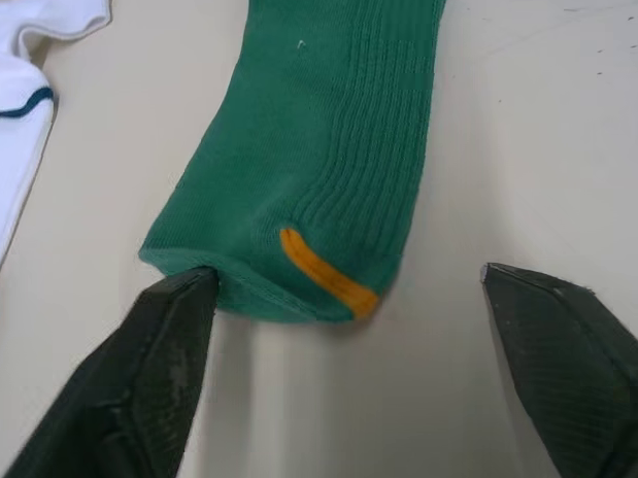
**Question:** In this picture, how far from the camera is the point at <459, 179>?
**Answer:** 0.114 metres

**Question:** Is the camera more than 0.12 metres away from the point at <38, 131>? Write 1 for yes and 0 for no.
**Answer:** 1

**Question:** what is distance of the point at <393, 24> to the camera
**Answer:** 0.134 metres

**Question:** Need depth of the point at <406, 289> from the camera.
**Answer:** 0.107 metres

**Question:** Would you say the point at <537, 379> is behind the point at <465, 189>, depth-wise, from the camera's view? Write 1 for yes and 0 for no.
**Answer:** 0

